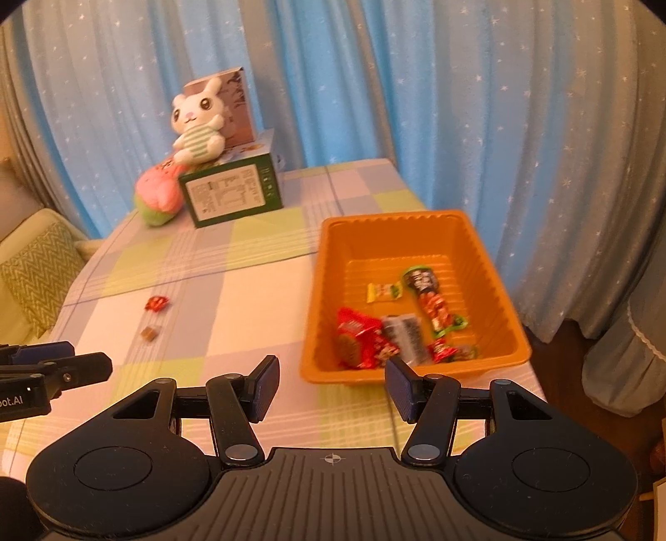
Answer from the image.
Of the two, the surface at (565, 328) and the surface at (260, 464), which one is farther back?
The surface at (565, 328) sits farther back.
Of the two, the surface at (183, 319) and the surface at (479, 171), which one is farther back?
The surface at (479, 171) sits farther back.
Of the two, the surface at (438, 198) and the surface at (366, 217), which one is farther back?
The surface at (438, 198) sits farther back.
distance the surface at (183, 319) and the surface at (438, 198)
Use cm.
My estimate is 82.2 cm.
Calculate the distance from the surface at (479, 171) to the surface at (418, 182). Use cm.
They're about 20.1 cm apart.
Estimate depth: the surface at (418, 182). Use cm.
The surface at (418, 182) sits about 90.9 cm away.
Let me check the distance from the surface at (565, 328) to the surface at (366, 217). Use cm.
About 127.6 cm.
